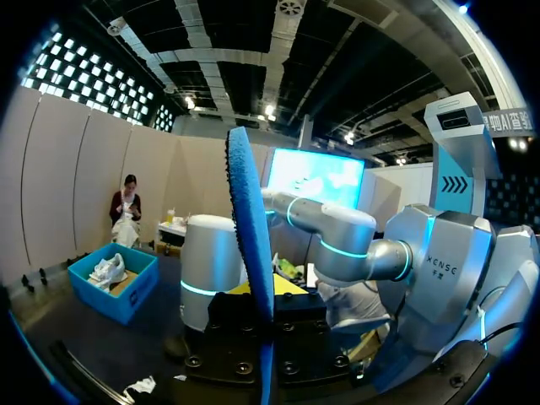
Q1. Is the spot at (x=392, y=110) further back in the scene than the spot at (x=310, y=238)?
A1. Yes.

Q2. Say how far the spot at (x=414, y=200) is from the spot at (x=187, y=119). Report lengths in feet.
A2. The actual distance between the spot at (x=414, y=200) and the spot at (x=187, y=119) is close to 27 feet.

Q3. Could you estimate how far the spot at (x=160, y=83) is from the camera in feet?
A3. The range from the camera to the spot at (x=160, y=83) is 15 feet.

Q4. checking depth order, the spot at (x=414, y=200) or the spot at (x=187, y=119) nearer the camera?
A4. Depth-wise, of the spot at (x=414, y=200) and the spot at (x=187, y=119), the nearer is the spot at (x=414, y=200).

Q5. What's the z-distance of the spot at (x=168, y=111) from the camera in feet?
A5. The scene depth at the spot at (x=168, y=111) is 19 feet.

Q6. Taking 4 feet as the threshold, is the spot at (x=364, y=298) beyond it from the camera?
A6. No.

